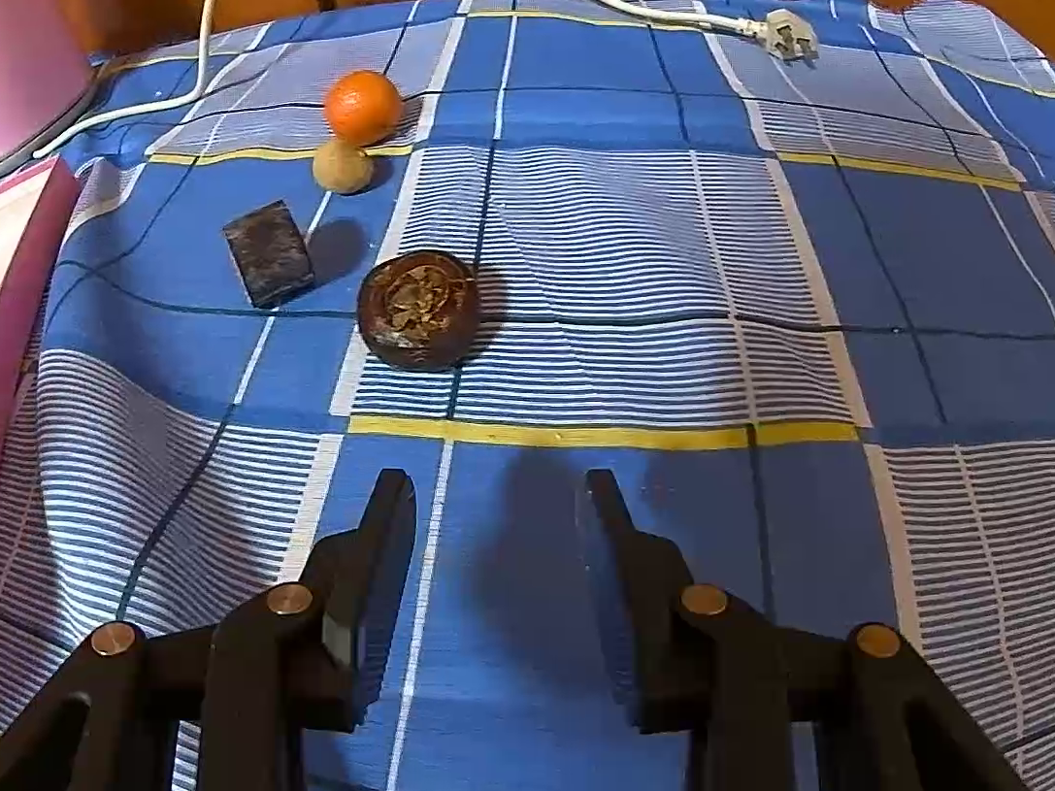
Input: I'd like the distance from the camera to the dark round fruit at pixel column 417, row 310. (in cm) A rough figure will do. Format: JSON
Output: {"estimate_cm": 19}
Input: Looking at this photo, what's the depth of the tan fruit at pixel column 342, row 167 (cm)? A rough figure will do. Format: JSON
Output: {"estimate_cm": 26}
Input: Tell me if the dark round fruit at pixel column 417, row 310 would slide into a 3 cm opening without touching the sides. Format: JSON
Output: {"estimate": false}
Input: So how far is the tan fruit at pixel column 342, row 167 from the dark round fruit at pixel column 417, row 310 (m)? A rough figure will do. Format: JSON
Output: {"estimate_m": 0.10}
